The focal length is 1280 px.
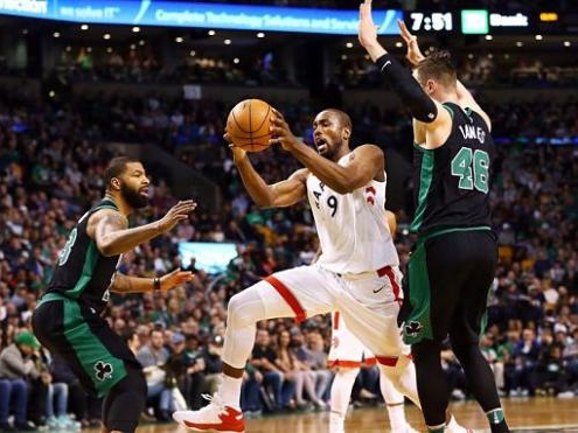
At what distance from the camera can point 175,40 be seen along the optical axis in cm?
3918

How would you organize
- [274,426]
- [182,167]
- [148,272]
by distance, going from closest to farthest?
1. [274,426]
2. [148,272]
3. [182,167]

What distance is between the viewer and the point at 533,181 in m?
34.8

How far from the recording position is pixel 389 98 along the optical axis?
39.8 metres

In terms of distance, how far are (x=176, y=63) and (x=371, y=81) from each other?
6083mm

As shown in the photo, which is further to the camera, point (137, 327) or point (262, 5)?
point (262, 5)

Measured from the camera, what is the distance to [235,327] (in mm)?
8988

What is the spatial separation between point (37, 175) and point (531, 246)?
12.2 metres

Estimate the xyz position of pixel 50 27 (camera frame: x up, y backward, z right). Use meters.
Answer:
(5.27, -35.51, -6.64)

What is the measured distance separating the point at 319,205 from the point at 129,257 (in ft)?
44.4

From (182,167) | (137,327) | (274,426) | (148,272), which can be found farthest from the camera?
(182,167)

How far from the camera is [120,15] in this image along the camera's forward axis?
32.5 m

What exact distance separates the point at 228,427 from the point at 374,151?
219 centimetres

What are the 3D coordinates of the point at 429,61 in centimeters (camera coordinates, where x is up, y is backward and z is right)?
(100, -822, 90)

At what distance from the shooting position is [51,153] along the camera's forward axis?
27.8 meters

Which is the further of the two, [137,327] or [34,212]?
[34,212]

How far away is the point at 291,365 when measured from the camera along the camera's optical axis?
19408 millimetres

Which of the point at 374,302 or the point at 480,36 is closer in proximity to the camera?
the point at 374,302

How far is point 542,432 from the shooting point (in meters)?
12.3

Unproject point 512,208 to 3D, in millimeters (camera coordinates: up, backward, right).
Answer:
(211, -33048, 5760)

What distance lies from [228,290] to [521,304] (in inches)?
244

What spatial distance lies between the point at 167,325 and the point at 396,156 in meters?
15.8

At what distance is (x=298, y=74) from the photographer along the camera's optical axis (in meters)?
40.6
